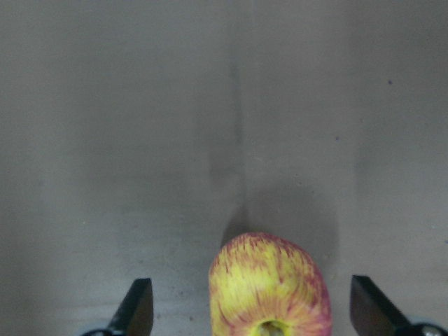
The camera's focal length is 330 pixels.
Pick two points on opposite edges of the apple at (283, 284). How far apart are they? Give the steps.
Actual size ≈ 5.9 cm
Endpoints: (209, 284), (324, 284)
Size in the image = 324 - 209 = 115 px
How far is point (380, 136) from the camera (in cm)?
20.8
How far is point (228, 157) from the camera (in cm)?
20.9
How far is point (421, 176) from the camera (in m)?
0.210
